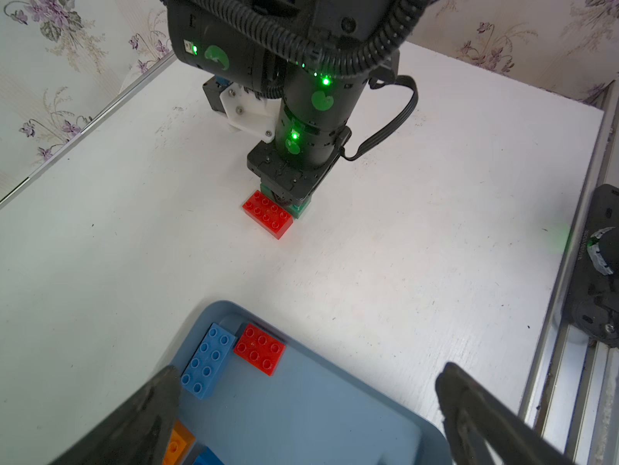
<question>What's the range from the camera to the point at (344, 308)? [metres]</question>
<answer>~0.317 m</answer>
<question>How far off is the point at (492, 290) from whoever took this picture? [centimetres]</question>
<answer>~31.6 cm</answer>
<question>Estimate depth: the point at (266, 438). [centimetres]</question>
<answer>~27.2 cm</answer>
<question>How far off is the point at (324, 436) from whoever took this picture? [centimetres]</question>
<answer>~27.0 cm</answer>
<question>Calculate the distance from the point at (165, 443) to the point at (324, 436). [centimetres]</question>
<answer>~23.5 cm</answer>
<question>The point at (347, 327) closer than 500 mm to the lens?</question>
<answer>Yes</answer>
